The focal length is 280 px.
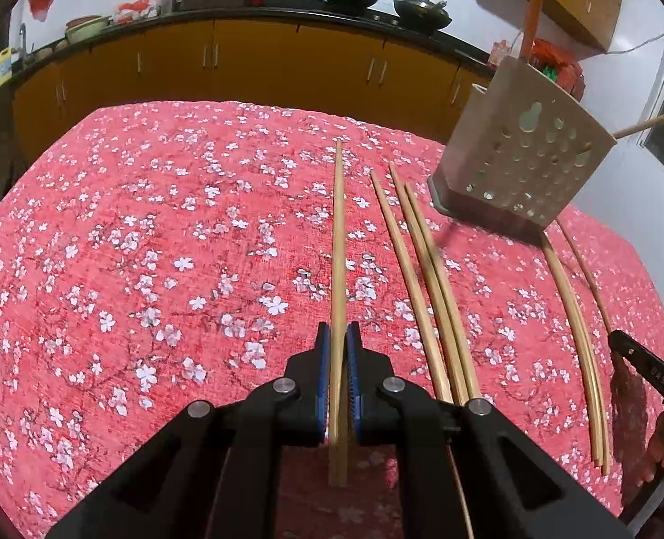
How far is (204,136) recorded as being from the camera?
0.22 meters

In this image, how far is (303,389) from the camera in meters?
0.08

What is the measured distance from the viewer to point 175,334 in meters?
0.11

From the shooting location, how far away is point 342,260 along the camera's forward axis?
15.8 cm

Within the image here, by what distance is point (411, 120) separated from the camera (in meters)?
1.19

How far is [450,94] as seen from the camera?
1.05 m

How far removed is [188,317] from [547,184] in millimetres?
273

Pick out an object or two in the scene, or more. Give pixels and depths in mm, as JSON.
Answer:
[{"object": "chopstick", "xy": [338, 239], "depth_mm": 168}, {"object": "holder", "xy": [518, 164], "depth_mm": 166}]

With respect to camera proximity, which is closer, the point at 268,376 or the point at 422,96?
the point at 268,376

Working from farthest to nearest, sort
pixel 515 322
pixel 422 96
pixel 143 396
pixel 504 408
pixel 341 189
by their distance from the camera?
1. pixel 422 96
2. pixel 341 189
3. pixel 515 322
4. pixel 504 408
5. pixel 143 396

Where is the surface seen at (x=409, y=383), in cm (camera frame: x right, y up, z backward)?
(2.4, -3.5, -7.8)

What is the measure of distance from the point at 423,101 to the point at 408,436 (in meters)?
1.41

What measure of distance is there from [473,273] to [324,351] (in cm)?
13.3

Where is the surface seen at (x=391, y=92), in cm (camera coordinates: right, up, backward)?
(27.0, 82.1, -107.4)

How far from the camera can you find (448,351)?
135mm

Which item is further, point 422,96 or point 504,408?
point 422,96

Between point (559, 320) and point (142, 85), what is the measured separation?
5.416 feet

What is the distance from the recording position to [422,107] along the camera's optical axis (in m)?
1.13
